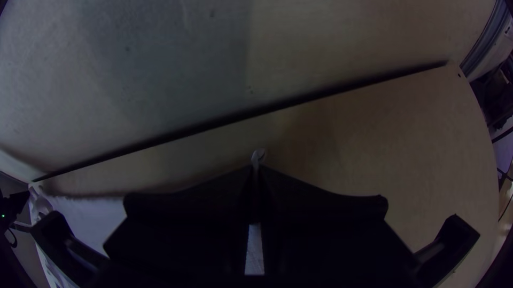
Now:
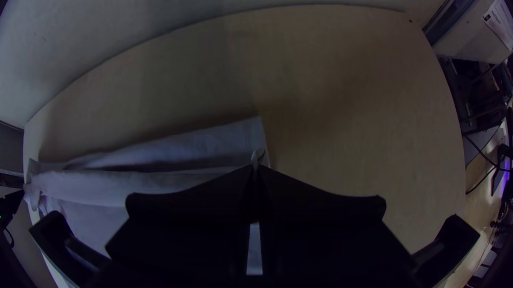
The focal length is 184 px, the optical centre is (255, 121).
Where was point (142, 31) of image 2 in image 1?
[117, 137]
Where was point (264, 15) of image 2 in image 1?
[292, 121]
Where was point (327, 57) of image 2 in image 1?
[388, 188]
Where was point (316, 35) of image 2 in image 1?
[373, 151]
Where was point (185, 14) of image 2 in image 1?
[168, 118]
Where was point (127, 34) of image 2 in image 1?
[102, 139]
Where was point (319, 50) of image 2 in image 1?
[378, 179]
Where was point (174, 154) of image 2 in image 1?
out of view
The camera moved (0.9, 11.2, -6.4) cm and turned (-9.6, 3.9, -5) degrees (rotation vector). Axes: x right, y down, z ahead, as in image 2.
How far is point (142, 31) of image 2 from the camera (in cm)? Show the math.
Same point in image 1: (117, 137)
Lens distortion: too large to triangulate
Depth ≈ 20.9 cm
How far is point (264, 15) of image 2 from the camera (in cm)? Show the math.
Same point in image 1: (292, 121)
Lens distortion: too large to triangulate
Depth ≈ 20.3 cm
